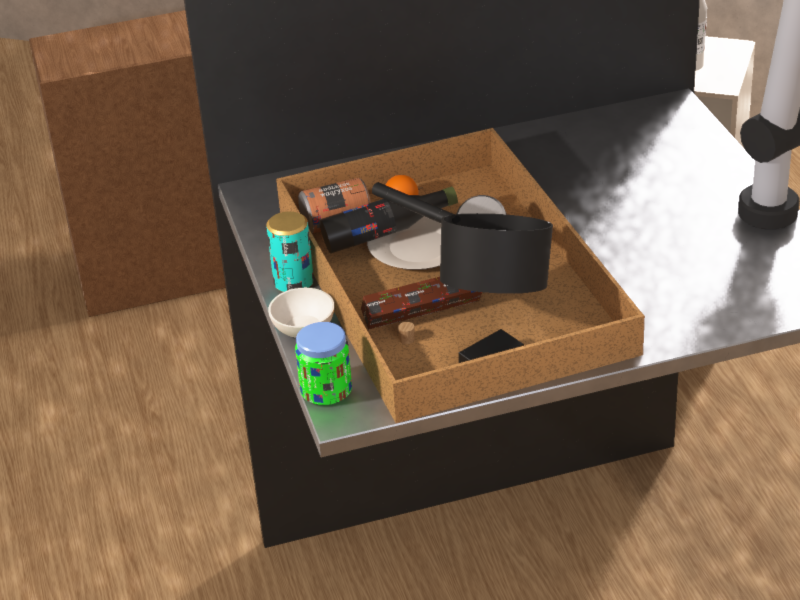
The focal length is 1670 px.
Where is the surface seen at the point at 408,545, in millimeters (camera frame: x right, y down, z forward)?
(18, 518, 3521)

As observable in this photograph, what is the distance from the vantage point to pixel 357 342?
255.8 cm

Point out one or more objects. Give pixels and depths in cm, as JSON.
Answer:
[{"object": "can", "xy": [332, 200], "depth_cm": 280.7}, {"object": "jar", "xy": [323, 363], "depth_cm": 243.0}]

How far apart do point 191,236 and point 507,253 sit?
1.847 meters

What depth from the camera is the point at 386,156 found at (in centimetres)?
290.2

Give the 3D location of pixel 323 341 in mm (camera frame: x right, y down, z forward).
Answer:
(-112, 61, 2438)

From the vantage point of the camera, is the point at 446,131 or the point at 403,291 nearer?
the point at 403,291

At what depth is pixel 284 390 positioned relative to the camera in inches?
130.29

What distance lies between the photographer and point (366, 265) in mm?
2762

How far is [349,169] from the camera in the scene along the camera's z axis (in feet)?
9.484

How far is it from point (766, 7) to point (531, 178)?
203.7 centimetres

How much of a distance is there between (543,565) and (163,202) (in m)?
1.347

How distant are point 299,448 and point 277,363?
9.08 inches

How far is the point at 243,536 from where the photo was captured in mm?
3570

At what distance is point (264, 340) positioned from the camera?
3.225 meters

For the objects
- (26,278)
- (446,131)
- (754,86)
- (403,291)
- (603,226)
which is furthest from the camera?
(754,86)

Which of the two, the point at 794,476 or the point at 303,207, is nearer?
the point at 303,207

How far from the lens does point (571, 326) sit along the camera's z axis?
2.600 meters
